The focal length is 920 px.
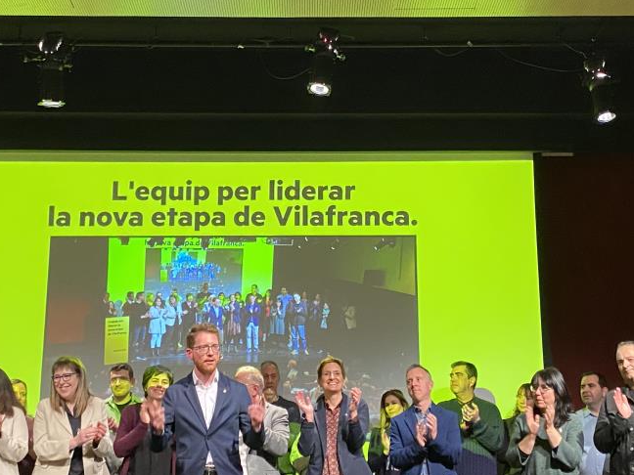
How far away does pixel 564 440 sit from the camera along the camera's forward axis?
513 centimetres

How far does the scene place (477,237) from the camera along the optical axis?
23.8ft

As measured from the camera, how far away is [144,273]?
7128 mm

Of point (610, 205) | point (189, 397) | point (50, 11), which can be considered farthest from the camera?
point (610, 205)

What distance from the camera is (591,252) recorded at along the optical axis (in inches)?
311

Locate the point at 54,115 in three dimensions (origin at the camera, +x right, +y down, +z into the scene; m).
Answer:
(-2.15, -1.00, 7.53)

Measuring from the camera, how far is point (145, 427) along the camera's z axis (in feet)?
15.5

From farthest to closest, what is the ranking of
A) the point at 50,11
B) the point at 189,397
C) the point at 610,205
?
the point at 610,205
the point at 50,11
the point at 189,397

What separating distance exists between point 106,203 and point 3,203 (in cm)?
79

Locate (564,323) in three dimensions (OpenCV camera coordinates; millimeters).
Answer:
(2067, 725, 7764)

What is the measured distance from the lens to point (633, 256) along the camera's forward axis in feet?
25.9

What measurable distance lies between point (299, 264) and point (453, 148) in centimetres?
161

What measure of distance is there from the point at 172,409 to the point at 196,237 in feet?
9.77

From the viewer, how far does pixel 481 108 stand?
24.8 ft

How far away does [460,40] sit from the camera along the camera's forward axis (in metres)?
7.72

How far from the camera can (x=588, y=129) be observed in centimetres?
769

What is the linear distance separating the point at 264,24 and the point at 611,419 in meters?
4.34

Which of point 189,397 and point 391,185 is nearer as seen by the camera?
point 189,397

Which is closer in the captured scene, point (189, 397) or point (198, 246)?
point (189, 397)

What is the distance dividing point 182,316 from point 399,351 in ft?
5.49

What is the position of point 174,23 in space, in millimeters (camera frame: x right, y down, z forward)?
(-1151, -1728, 7467)

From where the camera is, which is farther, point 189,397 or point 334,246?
point 334,246

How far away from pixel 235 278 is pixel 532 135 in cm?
272
